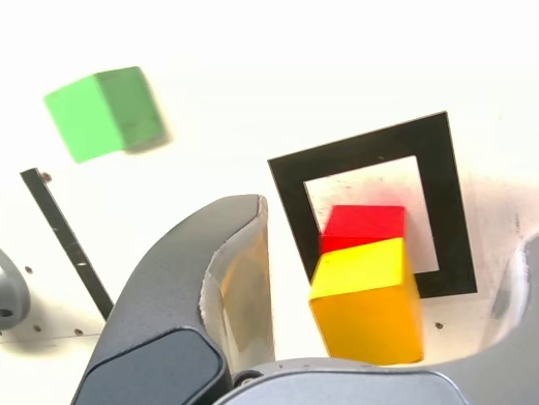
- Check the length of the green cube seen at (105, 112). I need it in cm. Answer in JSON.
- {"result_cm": 5.4}
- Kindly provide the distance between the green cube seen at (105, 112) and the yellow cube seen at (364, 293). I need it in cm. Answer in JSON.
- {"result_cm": 15.7}
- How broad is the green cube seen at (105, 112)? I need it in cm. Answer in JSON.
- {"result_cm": 3.8}
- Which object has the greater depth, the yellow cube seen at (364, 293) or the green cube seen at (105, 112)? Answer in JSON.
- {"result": "green cube"}
